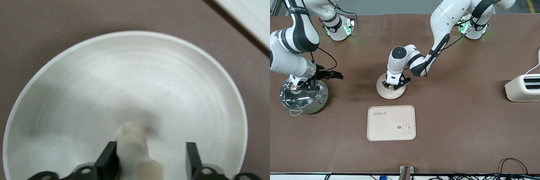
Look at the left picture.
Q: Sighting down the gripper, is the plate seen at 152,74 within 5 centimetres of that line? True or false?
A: false
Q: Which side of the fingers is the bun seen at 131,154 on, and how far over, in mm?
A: 12 millimetres to the left
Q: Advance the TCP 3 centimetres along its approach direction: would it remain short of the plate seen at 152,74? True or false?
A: false
